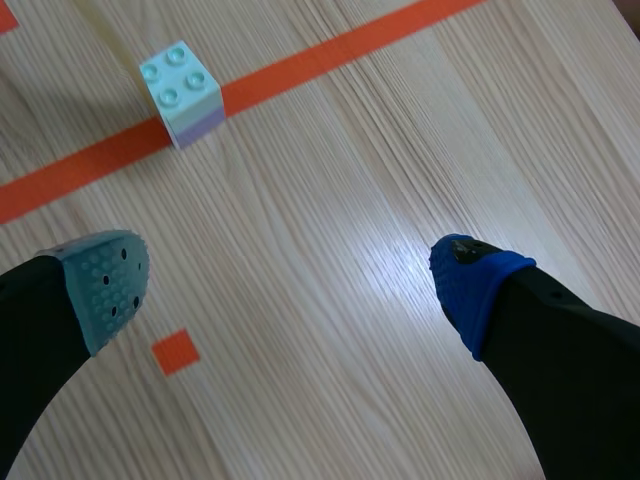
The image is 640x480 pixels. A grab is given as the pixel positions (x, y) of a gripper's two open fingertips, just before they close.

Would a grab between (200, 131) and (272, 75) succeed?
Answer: No

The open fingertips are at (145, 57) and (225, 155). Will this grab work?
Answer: Yes

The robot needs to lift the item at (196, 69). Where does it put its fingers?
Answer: [[143, 131], [225, 80]]

